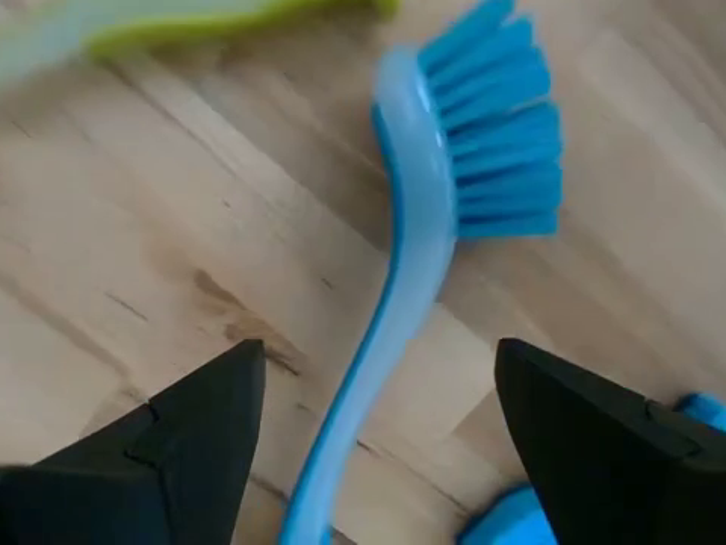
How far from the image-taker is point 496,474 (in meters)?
0.181

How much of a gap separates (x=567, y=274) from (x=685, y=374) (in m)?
0.058

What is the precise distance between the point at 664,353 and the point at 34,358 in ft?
0.733

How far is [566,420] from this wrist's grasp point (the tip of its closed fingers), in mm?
40

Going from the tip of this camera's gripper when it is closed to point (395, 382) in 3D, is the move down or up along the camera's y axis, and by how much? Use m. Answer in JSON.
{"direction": "down", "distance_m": 0.020}

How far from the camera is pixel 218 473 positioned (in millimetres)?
76

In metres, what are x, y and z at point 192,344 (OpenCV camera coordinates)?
(-0.059, 0.025, 0.168)

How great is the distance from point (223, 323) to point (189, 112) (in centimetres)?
7.1

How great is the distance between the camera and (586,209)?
0.170m

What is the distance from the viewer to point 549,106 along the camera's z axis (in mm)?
132

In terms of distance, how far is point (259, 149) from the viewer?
160 millimetres

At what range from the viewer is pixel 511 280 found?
0.563 feet

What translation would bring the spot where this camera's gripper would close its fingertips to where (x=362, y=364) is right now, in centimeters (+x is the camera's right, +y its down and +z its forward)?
(-0.6, 1.0, 4.2)

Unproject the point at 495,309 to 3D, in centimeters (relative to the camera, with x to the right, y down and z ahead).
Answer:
(4.6, 1.3, 17.3)

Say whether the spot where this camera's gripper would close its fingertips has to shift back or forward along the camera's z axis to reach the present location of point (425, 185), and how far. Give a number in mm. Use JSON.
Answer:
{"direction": "forward", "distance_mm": 27}

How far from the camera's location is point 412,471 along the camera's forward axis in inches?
7.05

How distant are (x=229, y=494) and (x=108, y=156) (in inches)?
4.89

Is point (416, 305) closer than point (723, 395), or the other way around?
point (416, 305)

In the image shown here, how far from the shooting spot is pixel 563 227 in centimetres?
17.0

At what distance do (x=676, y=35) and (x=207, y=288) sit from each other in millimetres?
176

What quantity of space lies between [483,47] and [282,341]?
0.110 metres

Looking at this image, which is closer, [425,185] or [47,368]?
[425,185]

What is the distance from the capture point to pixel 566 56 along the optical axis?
0.162 meters

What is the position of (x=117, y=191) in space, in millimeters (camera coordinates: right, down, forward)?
(-82, -27, 160)

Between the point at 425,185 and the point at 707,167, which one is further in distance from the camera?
the point at 707,167
